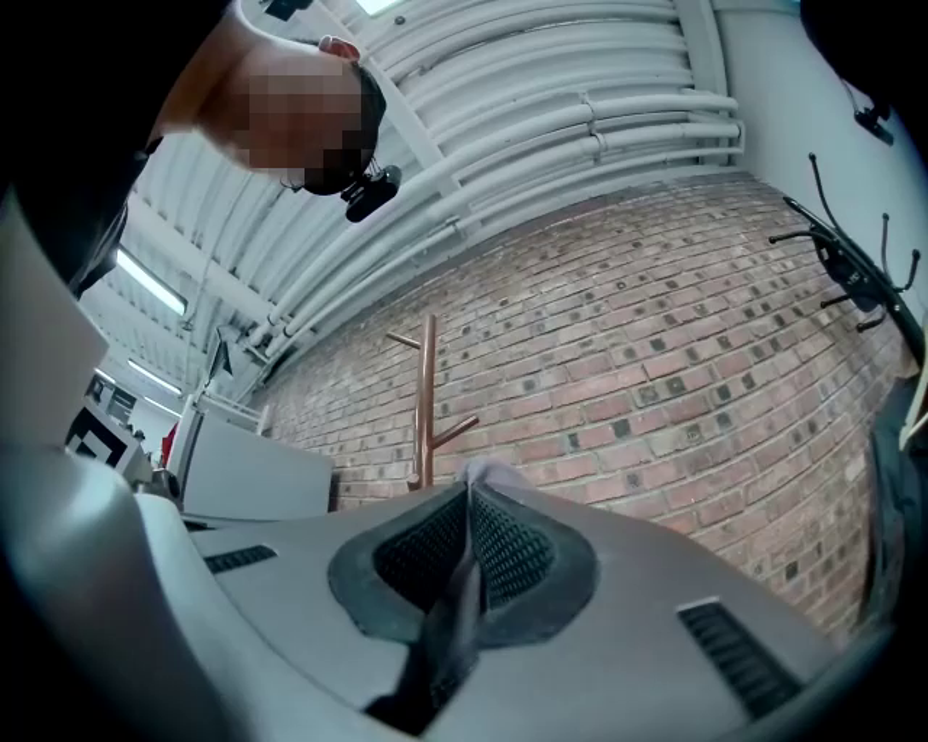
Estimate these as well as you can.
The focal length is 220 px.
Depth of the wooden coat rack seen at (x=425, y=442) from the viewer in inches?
13.2in
